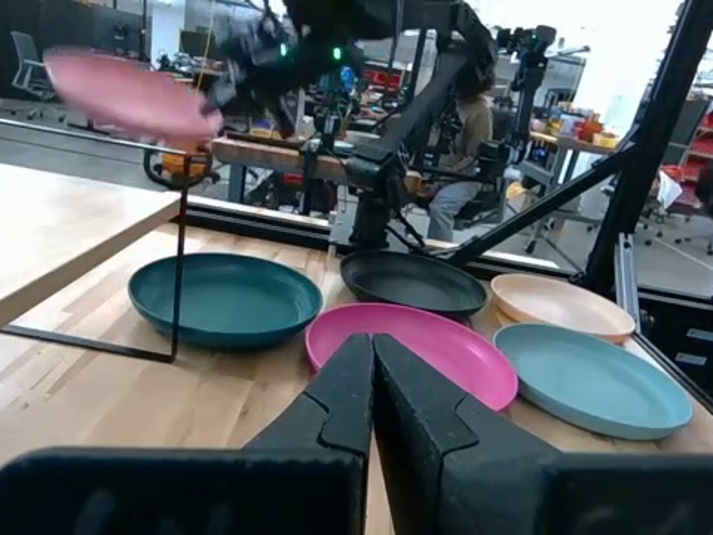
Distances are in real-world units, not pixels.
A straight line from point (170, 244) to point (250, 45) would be 29.2 cm long.
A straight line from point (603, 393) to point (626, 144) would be 39.8 cm long.
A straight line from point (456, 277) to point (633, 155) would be 31.6 cm long.
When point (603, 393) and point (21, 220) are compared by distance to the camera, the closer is point (21, 220).
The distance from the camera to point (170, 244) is 67.3 cm.
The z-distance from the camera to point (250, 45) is 55.5 cm.
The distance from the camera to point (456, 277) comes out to 70.1 cm.
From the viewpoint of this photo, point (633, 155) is 72.1 cm away.
